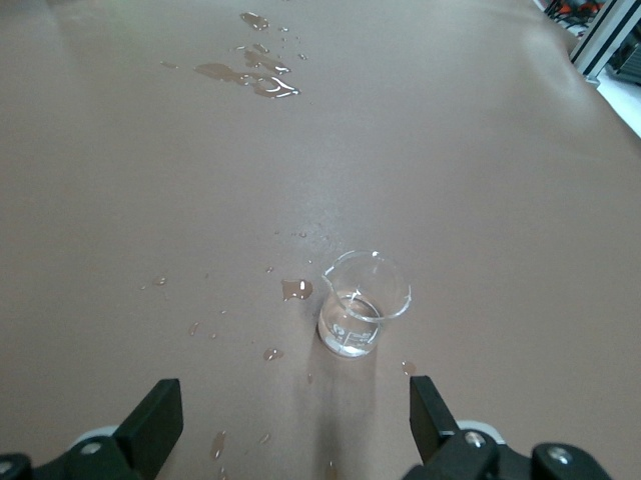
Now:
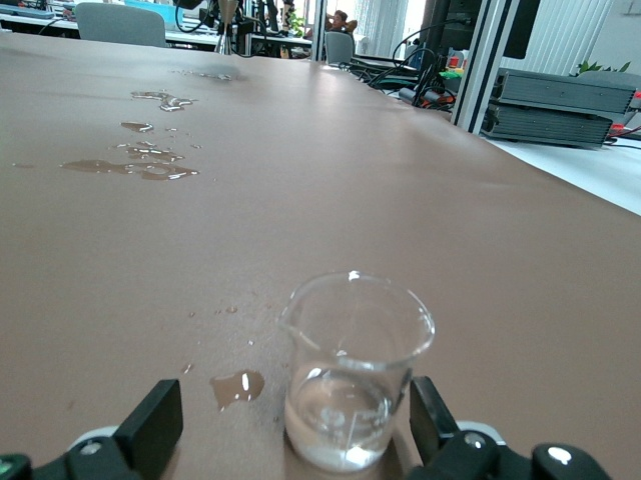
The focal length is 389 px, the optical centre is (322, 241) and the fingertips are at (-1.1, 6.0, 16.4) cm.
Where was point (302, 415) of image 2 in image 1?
[326, 321]
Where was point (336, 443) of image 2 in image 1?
[338, 341]
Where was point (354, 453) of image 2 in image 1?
[348, 348]
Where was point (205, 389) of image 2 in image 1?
[278, 285]
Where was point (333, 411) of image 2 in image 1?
[339, 327]
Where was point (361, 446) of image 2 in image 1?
[353, 346]
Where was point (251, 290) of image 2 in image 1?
[319, 222]
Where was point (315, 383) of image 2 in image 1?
[338, 306]
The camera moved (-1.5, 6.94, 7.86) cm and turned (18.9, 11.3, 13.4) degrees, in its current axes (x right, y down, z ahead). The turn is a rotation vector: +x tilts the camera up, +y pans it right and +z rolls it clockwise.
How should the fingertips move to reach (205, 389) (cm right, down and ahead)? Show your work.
Match in image 1: (278, 285)
Lens distortion: small
Corrected for the turn = (278, 285) rotated by (-18.9, -11.3, -13.4) degrees = (218, 451)
Parallax in y = 451 − 389 = 62 px
Pixels from centre = 451 − 241 = 210 px
Depth = (focal length × move down − pixels from centre × move ahead) / parallax = (389 × 6.94 − 210 × 7.86) / 62 = (2699.66 − 1650.6) / 62 = 1049.06 / 62 = 16.9 cm
Right of the camera = (x − centre x) × depth / focal length = (205 − 322) × 16.9 / 389 = -5.1 cm
Down from the camera = (y − centre y) × depth / focal length = (389 − 241) × 16.9 / 389 = 6.4 cm
Offset = (right, down, depth) − fingertips = (-5.1, 6.4, 16.9) − (-1.1, 6.0, 16.4) = (-4.0, 0.4, 0.5) cm
Between the fingers? maybe
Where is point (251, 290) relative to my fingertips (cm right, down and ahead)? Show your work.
Match in image 1: (319, 222)
Lens distortion: small
Corrected for the turn = (319, 222) rotated by (-18.9, -11.3, -13.4) degrees = (251, 364)
Parallax in y = 364 − 290 = 74 px
Pixels from centre = 364 − 241 = 123 px
Depth = (focal length × move down − pixels from centre × move ahead) / parallax = (389 × 6.94 − 123 × 7.86) / 74 = (2699.66 − 966.78) / 74 = 1732.88 / 74 = 23.4 cm
Right of the camera = (x − centre x) × depth / focal length = (251 − 322) × 23.4 / 389 = -4.3 cm
Down from the camera = (y − centre y) × depth / focal length = (290 − 241) × 23.4 / 389 = 2.9 cm
Offset = (right, down, depth) − fingertips = (-4.3, 2.9, 23.4) − (-1.1, 6.0, 16.4) = (-3.2, -3.1, 7.0) cm
Between the fingers? no
